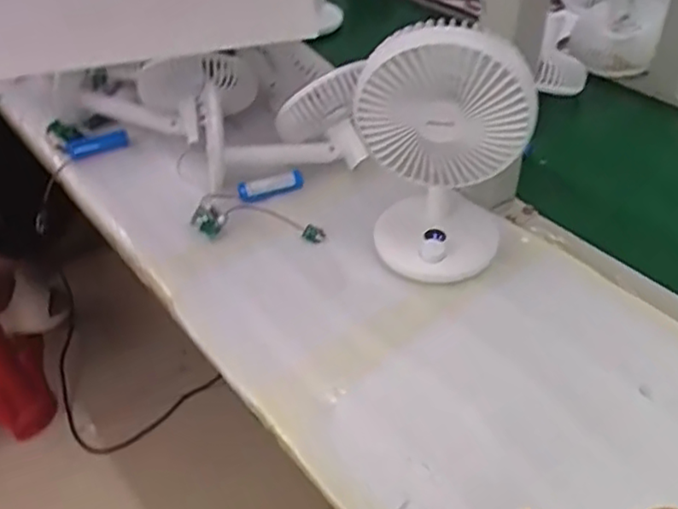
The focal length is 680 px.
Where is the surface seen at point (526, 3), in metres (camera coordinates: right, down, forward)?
(0.145, -0.193, 0.521)

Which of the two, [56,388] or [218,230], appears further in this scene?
[56,388]

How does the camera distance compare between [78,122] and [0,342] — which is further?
[0,342]

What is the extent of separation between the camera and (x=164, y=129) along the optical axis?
2.669ft

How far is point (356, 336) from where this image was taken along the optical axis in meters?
0.556

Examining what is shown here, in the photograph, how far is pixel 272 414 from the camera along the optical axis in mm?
515

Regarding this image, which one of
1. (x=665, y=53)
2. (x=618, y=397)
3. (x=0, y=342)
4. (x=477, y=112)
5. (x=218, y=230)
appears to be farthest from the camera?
(x=0, y=342)

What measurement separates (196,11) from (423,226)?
265mm

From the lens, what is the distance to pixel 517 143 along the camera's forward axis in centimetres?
49.7

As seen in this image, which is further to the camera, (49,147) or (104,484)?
(104,484)

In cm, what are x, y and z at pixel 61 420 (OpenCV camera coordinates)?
(-63.9, 38.3, 155.8)

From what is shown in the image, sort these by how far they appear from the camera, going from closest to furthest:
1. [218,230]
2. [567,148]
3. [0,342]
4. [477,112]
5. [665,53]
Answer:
[477,112] → [218,230] → [665,53] → [567,148] → [0,342]

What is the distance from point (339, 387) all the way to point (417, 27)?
26.7 centimetres

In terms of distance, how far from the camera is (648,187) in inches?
37.79

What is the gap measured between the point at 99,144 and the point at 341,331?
416 millimetres

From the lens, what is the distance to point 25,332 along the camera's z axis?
1497 mm

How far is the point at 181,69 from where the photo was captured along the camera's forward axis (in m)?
0.683

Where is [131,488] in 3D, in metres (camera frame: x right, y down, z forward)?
(-0.466, 0.525, 1.522)

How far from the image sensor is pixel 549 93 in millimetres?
832

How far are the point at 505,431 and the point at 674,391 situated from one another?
138mm

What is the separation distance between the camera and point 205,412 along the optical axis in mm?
1516

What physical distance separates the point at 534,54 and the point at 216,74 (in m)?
0.323

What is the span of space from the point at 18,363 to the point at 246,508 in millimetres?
613
